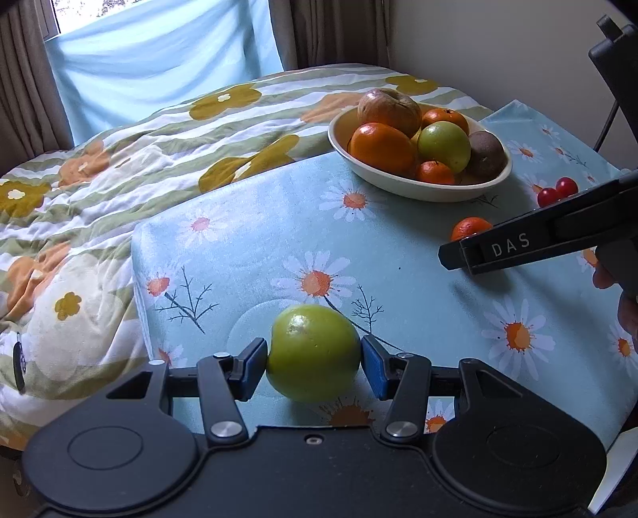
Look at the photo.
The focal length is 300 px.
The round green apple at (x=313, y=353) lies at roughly 0.128 metres from the camera.
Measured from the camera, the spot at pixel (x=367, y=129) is 0.236 metres away.
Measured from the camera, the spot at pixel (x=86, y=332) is 0.407 metres away.
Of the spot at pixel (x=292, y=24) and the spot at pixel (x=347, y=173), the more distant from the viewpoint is the spot at pixel (x=292, y=24).
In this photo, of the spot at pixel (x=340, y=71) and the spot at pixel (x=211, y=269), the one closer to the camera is the spot at pixel (x=211, y=269).
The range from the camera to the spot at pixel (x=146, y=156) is 0.726 metres.
